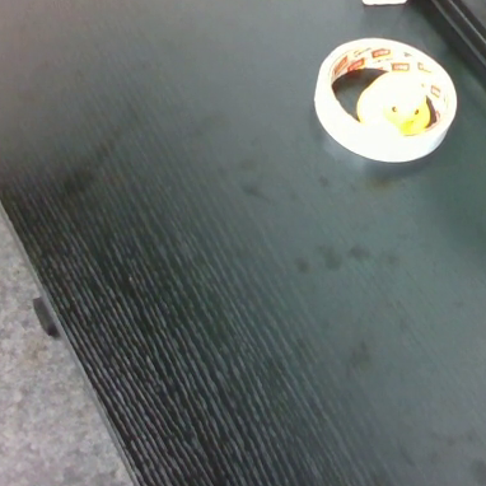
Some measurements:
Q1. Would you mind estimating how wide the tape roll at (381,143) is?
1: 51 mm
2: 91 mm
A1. 2

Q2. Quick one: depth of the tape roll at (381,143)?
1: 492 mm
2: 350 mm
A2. 1

